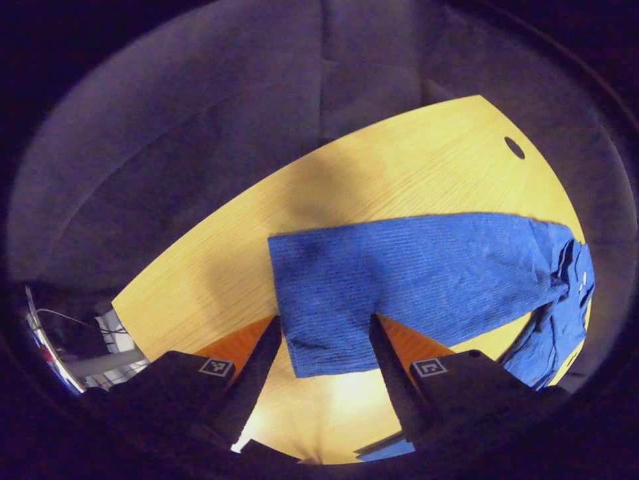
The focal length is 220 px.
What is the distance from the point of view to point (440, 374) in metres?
0.060

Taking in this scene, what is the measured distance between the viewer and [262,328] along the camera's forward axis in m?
0.129

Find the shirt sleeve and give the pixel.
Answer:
(404, 280)

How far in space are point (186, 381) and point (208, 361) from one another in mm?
19

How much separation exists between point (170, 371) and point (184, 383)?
1.2 centimetres

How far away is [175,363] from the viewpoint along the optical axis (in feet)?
0.213

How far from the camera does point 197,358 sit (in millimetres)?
74

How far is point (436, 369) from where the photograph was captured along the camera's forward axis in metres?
0.065

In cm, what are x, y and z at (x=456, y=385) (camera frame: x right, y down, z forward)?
(5.4, 6.4, 5.1)

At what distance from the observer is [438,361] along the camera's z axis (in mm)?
70

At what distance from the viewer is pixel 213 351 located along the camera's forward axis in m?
0.090

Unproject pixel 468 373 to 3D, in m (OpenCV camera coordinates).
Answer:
(0.062, 0.063, 0.055)

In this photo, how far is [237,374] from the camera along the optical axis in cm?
7.4
